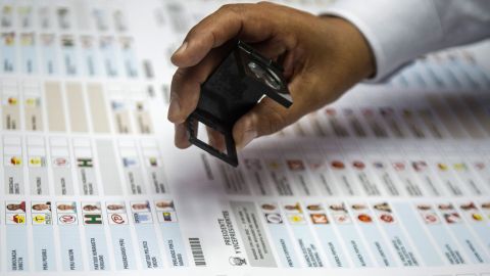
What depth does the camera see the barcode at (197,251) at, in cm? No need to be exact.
That's 73 cm.
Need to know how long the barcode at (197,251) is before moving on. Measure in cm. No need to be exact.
around 2 cm
